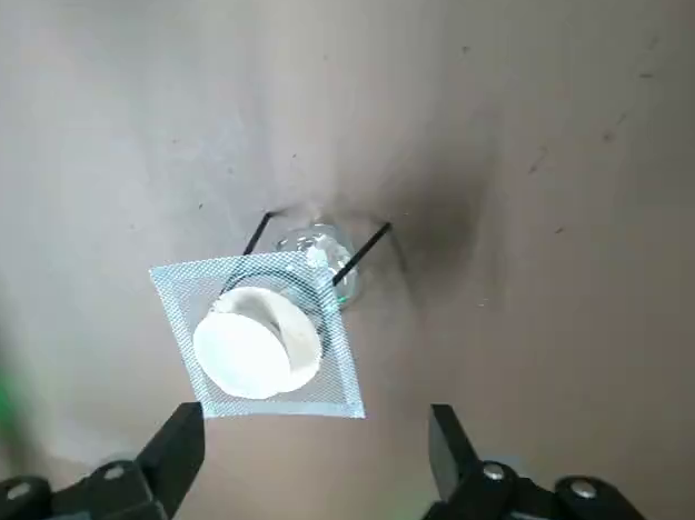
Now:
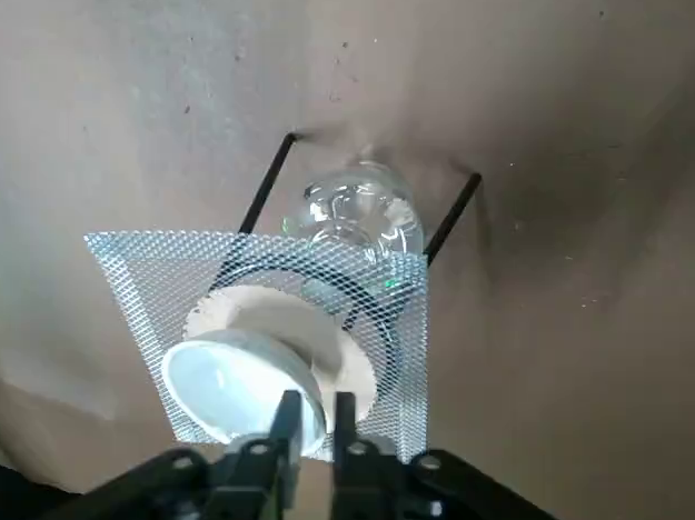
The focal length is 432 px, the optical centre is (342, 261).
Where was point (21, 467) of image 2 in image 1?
out of view
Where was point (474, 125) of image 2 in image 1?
[379, 193]
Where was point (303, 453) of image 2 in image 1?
[279, 389]
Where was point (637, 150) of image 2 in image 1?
[478, 196]
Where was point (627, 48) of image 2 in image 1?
[452, 140]
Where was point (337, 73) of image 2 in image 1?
[292, 172]
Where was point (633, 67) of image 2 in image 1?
[459, 150]
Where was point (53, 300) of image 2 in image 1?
[98, 365]
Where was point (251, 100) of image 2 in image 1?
[241, 194]
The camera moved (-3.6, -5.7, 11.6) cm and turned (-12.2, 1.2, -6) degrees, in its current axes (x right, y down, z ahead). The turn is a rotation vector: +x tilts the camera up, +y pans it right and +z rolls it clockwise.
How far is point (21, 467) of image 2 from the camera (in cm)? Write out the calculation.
In image 1: out of view, so can't triangulate
Estimated depth ≈ 74.0 cm
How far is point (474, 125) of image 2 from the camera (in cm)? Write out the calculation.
In image 1: (379, 193)
Lens distortion: small
Corrected for the turn = (379, 193) rotated by (12.2, -1.2, 6) degrees = (384, 98)
Parallax in x = 384 - 474 = -90 px
Pixels from centre = 384 - 342 = 42 px
Depth = (focal length · move right - pixels from centre · move ahead) / parallax = (432 · (-3.6) - 42 · 11.6) / (-90) = (-1555.2 - 487.2) / (-90) = -2042.4 / (-90) = 22.7 cm
